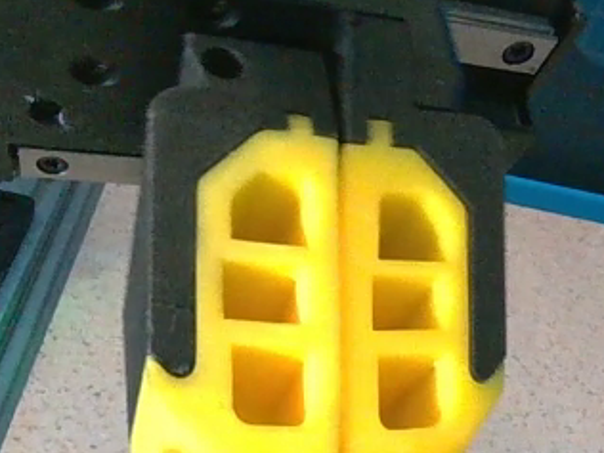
Question: What is the depth value of pixel (48, 107)? Answer in a sentence.
Answer: Pixel (48, 107) sits about 13.0 cm away.

Question: Report the depth value at pixel (358, 373). Tell me briefly.
Answer: Somewhere near 10.0 cm.

Question: What distance is there between pixel (429, 130) and pixel (270, 50)? Tell me briefly.
Answer: ~2.6 cm

Question: How much distance separates the camera from pixel (490, 388)? Answer in a sentence.
Answer: It's 10.6 cm away.

Question: How far is pixel (312, 270) from where the picture was taken? Answer in a sentence.
Answer: Its depth is about 10.1 cm.

Question: What's the as-the-crow-flies distance from pixel (312, 270) to pixel (490, 388)? Answer in a sentence.
Answer: I get 3.2 cm.

Question: What's the depth of pixel (299, 31) in this frame? Tell me briefly.
Answer: Close to 11.5 cm.

